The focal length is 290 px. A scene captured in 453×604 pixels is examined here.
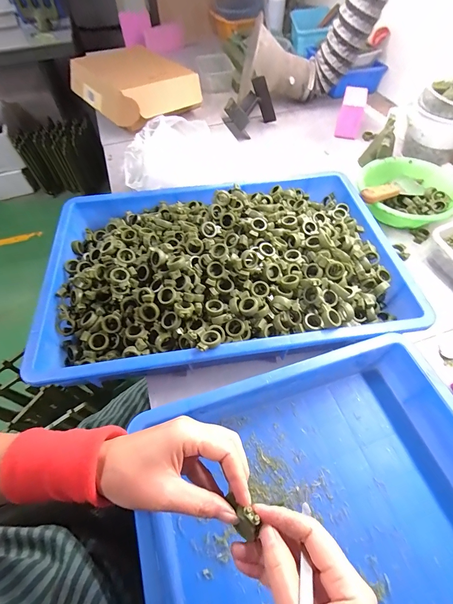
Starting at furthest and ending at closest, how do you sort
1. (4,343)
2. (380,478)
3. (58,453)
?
(4,343) > (380,478) > (58,453)

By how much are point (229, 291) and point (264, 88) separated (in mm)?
663

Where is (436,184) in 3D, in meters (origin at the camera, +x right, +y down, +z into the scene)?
(0.469, -0.261, 0.646)

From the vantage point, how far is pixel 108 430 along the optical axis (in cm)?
26.6

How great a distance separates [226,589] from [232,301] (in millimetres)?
323

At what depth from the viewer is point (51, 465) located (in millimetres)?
237

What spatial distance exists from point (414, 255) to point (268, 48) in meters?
0.668

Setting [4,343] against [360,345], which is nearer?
[360,345]

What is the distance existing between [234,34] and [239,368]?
1.263 meters

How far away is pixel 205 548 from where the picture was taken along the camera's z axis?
32.4 cm

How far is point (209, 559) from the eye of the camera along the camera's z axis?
31.9cm

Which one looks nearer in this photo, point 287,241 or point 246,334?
point 246,334

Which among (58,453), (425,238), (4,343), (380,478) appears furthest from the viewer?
(4,343)

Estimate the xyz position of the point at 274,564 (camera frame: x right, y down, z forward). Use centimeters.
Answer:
(3.4, 18.3, 20.2)

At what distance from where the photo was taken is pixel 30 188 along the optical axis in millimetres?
2085

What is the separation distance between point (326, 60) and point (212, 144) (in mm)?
480

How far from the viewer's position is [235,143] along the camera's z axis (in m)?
0.798

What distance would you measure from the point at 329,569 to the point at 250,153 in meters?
0.851

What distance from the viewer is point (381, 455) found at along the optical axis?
37.2cm

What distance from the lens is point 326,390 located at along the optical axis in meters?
0.419

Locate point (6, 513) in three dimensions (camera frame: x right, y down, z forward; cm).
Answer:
(-28.6, 27.5, 37.6)

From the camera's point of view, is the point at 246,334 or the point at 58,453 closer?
the point at 58,453

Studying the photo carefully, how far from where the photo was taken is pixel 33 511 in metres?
0.383
